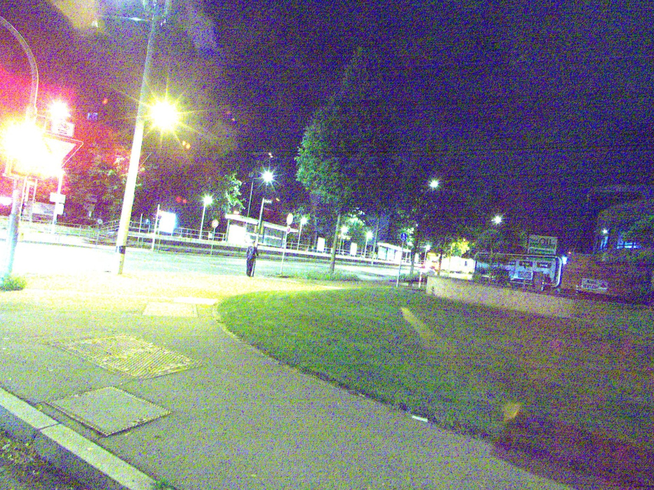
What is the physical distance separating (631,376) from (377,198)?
66.4 ft

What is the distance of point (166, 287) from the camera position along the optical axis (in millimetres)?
11159

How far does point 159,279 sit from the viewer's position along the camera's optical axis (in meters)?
13.5

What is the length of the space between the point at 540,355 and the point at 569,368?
0.37 m

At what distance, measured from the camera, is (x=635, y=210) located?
46640 millimetres

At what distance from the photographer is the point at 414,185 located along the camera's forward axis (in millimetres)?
36035

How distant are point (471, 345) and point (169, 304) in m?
6.08

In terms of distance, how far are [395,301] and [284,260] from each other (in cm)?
3559

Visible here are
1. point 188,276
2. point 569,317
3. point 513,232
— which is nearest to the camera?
point 569,317

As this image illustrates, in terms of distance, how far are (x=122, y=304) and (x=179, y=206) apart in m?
60.2

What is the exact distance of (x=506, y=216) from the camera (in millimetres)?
58646

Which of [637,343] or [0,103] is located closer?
[637,343]

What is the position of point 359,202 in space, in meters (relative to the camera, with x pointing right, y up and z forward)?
(1.89, 2.39, 23.80)

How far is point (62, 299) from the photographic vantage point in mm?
7629

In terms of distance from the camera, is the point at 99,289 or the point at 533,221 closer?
the point at 99,289

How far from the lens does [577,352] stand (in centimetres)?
544

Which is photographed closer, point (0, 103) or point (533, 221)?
point (0, 103)

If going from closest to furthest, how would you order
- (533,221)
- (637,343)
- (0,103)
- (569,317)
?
(637,343) → (569,317) → (0,103) → (533,221)

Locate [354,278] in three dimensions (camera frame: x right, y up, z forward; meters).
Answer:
(1.74, -2.02, 25.12)

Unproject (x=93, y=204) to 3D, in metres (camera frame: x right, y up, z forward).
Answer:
(-35.28, 5.84, 60.94)

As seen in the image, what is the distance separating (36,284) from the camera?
9.42 metres

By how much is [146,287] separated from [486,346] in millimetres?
8601

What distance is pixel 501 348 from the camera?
5.47 metres
